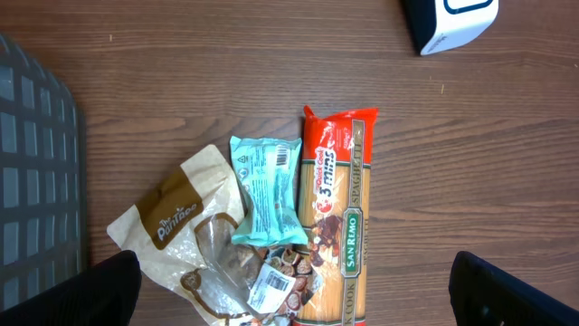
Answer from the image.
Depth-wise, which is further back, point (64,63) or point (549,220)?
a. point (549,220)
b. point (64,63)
a
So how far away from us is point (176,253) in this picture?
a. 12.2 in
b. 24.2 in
a
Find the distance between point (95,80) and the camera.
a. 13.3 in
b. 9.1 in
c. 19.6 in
a
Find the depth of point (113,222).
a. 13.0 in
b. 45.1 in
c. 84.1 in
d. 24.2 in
a
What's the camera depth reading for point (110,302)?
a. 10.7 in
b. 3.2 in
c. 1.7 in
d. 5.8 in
b
